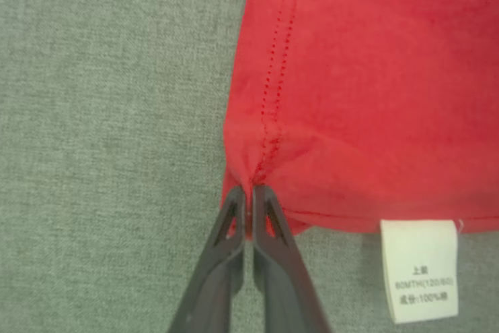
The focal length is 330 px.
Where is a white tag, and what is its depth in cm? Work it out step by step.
Location: (419, 242)
Opposite edges: (418, 220), (420, 320)
Size in the image = sqrt((420 - 418)^2 + (320 - 220)^2) = 100 px
Real size: about 3.3 cm
Depth = focal length * real size / size in the image = 330 * 3.3 / 100 = 10.9 cm
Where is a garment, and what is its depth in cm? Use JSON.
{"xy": [452, 90], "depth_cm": 12.1}
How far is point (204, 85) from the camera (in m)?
0.120
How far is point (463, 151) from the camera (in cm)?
11.7
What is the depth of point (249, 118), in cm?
11.7
